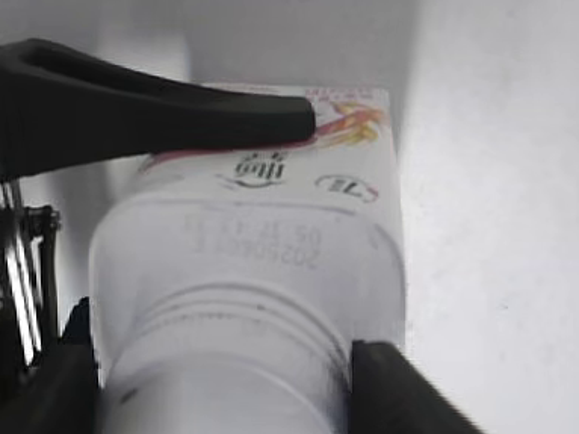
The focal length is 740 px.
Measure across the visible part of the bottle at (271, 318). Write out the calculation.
Physical size ≈ 5.4 cm
Edge pixels: (94, 325), (404, 313)
Size in pixels = √((404 − 94)² + (325 − 313)²) = 310 px
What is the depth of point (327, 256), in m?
0.118
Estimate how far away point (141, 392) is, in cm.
10.5
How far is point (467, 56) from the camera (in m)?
0.193
